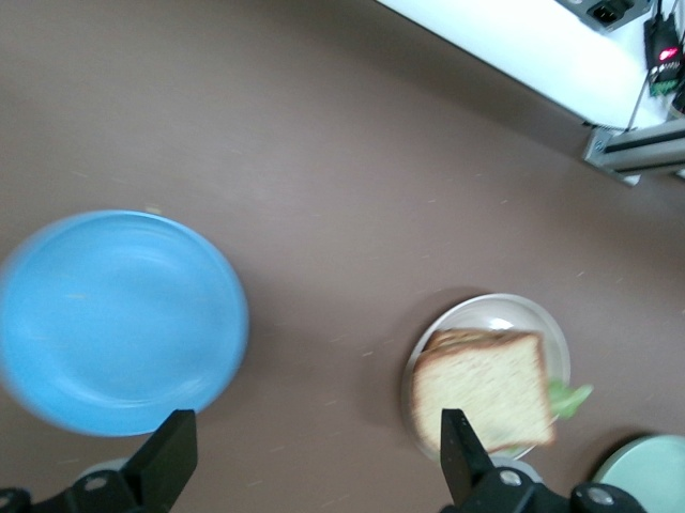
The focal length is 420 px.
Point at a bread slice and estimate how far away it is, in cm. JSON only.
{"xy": [493, 378], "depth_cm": 44.1}
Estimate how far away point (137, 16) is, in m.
0.360
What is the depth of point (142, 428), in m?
0.373
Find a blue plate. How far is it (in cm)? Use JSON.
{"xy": [124, 309], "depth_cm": 37.2}
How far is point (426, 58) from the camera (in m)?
0.427
